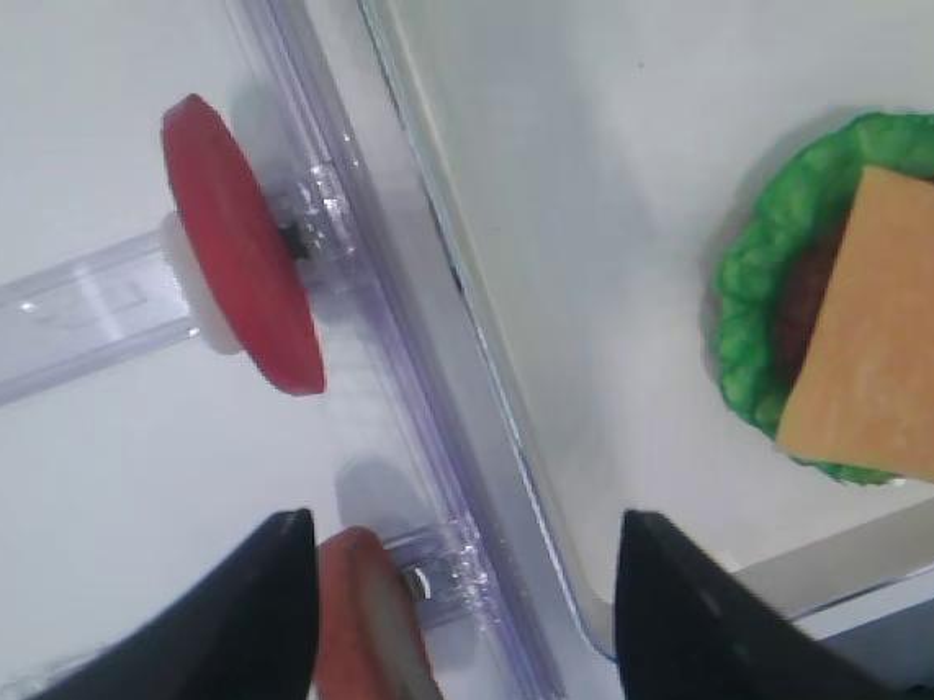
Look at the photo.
To get my fingers lined up with the meat patty at (x=808, y=277), which way and how far do I move sideways?
Right: 105 millimeters
Find the left/right offset of the cheese at (x=889, y=396) relative to the tips of the gripper.
Right: 124 millimeters
Forward gap along the approach axis between gripper tips and the cheese at (x=889, y=396)?
Approximately 112 millimeters
How much further along its pointing direction must the tool tip go to reach the level of the meat patty at (x=808, y=277)?
Approximately 132 millimeters
Vertical misalignment, gripper frame, to the meat patty at (x=808, y=277): how much and which way?
Up: 3 millimeters
